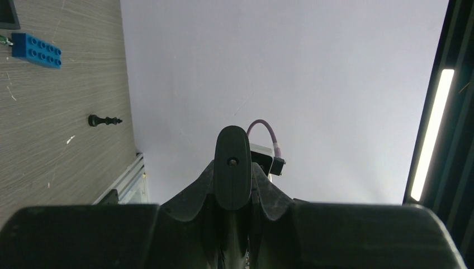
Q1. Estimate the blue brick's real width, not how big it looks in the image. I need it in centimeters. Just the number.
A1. 3.5

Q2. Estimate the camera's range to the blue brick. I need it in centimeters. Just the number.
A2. 33.6

